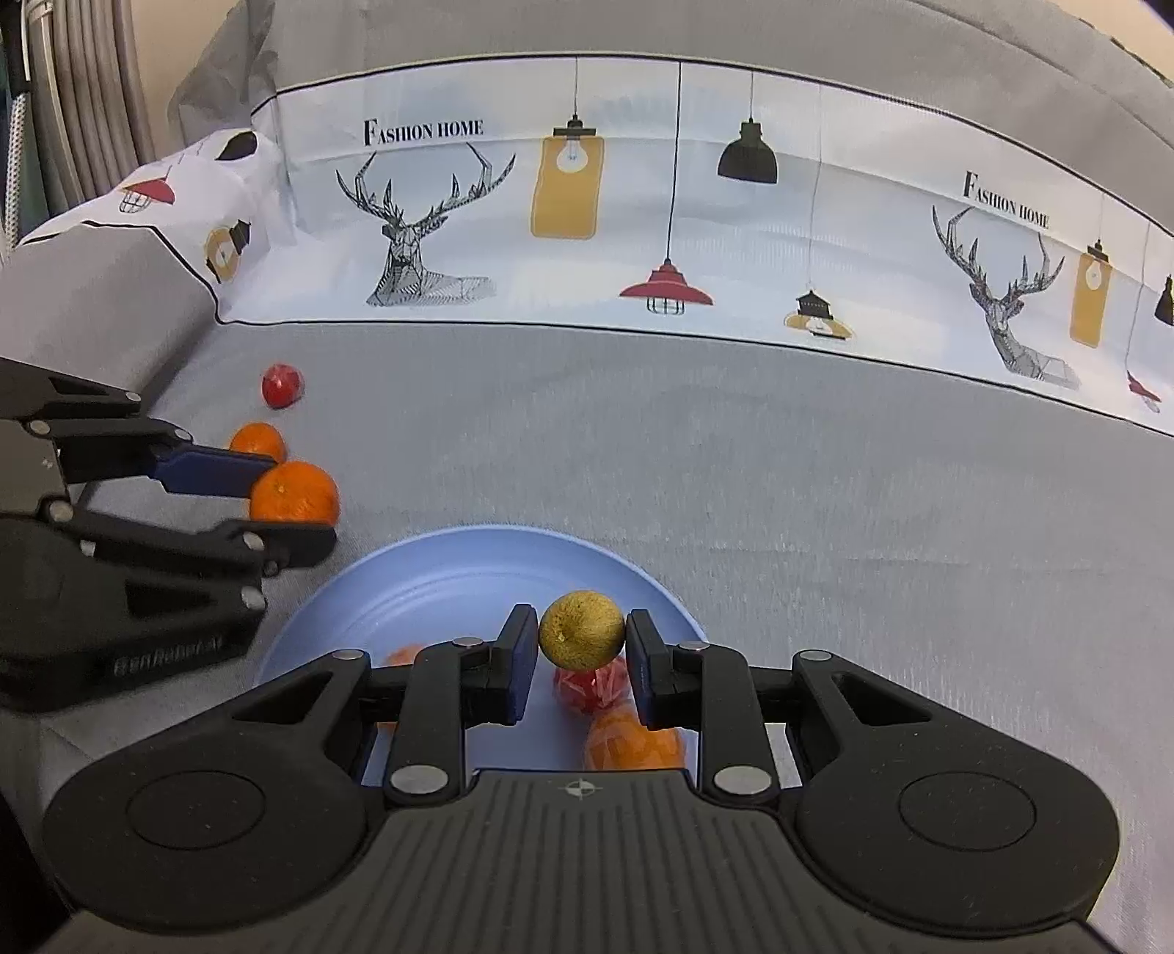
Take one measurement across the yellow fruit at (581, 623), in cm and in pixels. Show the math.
True size ≈ 2.2 cm
Endpoints: (581, 591), (581, 671)
Size in the image = 671 - 591 = 80 px
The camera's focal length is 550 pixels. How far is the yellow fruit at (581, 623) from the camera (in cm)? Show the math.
Distance from the camera = focal length · true size / size in the image = 550 · 2.2 / 80 = 15.1 cm
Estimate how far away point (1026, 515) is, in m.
0.29
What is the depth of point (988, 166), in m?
0.38
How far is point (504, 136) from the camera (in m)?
0.46
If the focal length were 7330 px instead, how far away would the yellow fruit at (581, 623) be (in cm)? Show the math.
Distance from the camera = focal length · true size / size in the image = 7330 · 2.2 / 80 = 201.6 cm
